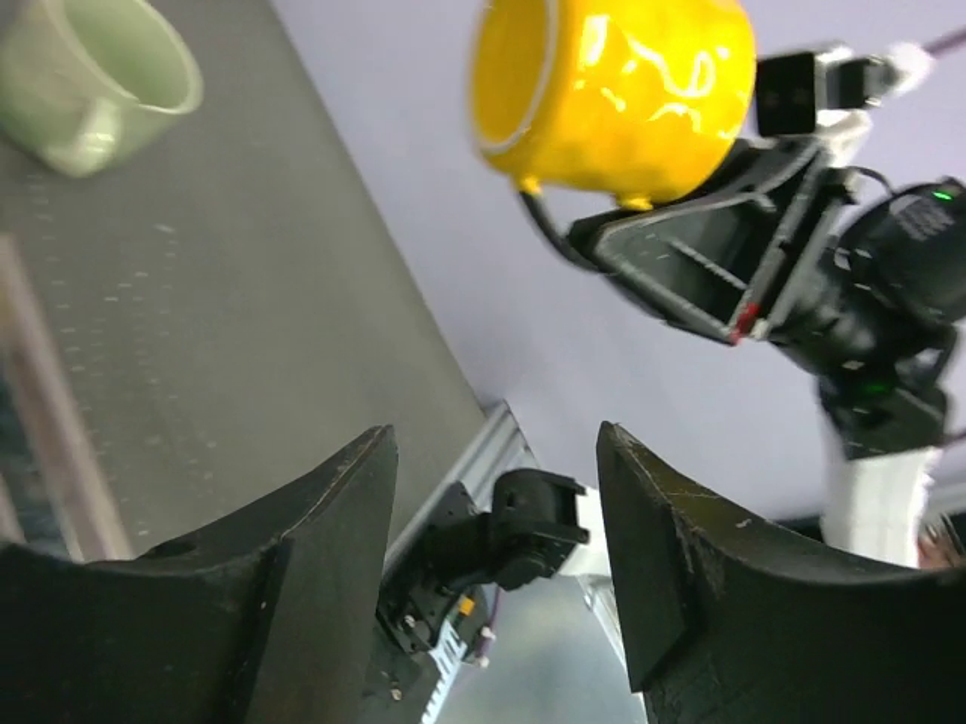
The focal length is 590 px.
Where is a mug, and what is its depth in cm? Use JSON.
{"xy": [612, 91], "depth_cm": 20.1}
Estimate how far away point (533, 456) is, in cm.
85.0
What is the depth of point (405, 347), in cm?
66.2
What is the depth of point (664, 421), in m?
0.780
